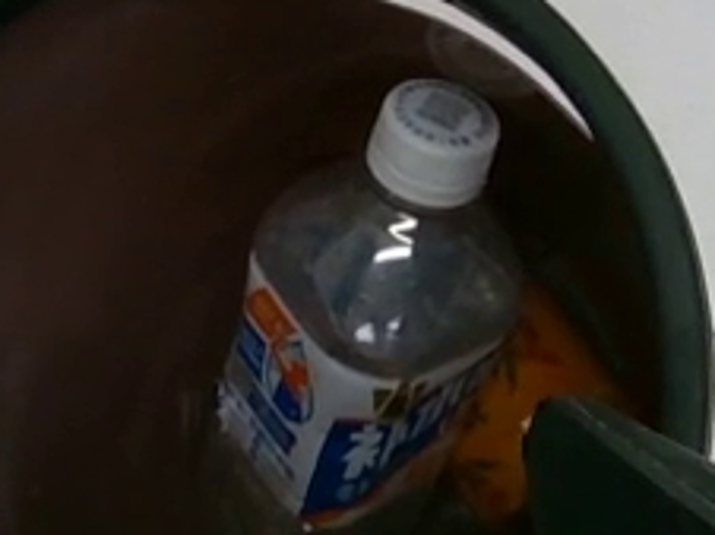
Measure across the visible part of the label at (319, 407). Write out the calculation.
Actual size: about 6.7 cm
Opposite edges: (226, 375), (447, 451)
Apparent size = sqrt((447 - 226)^2 + (451 - 375)^2) = 234 px
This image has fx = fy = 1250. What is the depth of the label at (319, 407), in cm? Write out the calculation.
Depth = focal length * actual size / apparent size = 1250 * 6.7 / 234 = 35.8 cm
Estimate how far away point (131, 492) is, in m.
0.388
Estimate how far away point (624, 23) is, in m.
0.456
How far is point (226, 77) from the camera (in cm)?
31.5
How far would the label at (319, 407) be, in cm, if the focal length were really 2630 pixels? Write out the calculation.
Depth = focal length * actual size / apparent size = 2630 * 6.7 / 234 = 75.3 cm
